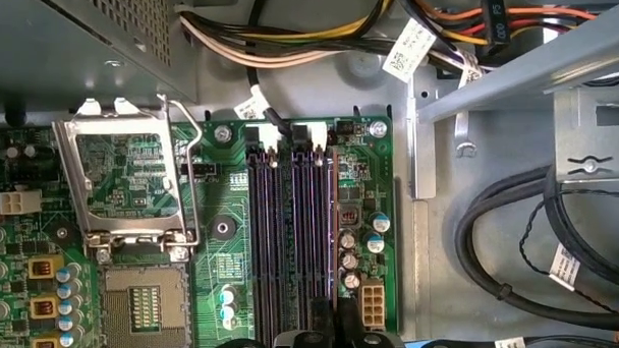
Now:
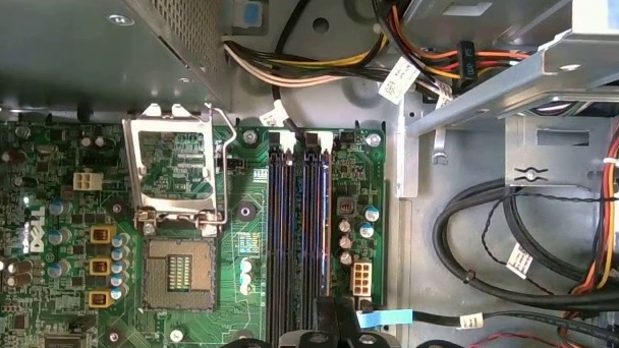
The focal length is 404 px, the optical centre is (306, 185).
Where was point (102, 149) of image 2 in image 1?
[36, 160]
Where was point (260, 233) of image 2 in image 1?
[243, 253]
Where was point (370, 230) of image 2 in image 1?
[379, 243]
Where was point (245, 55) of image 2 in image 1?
[209, 30]
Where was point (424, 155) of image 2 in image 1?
[441, 144]
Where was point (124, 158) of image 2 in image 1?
[64, 170]
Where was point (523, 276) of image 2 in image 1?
[571, 287]
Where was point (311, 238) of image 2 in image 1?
[306, 256]
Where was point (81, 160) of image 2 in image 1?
[11, 175]
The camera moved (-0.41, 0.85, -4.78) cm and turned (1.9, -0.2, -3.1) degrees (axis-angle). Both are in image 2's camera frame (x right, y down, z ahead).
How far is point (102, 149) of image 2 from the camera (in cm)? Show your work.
Same point in image 1: (36, 160)
Lens distortion: small
Without the rotation = (36, 160) rotated by (-1.9, 0.2, 3.1) degrees = (40, 159)
Disparity in x = 40 - 102 = -62 px
Pixels from centre = 40 - 306 = -266 px
Depth = (focal length * move right - pixels from centre * move ahead) / disparity = (404 * (-0.41) - (-266) * (-4.78)) / (-62) = (-165.64 - 1271.48) / (-62) = -1437.12 / (-62) = 23.2 cm
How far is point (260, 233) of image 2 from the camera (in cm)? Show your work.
Same point in image 1: (243, 253)
Lens distortion: small
Without the rotation = (243, 253) rotated by (-1.9, 0.2, 3.1) degrees = (240, 263)
Disparity in y = 263 - 233 = 30 px
Pixels from centre = 263 - 185 = 78 px
Depth = (focal length * move down - pixels from centre * move ahead) / disparity = (404 * 0.85 - 78 * (-4.78)) / 30 = (343.4 - (-372.84)) / 30 = 716.24 / 30 = 23.9 cm
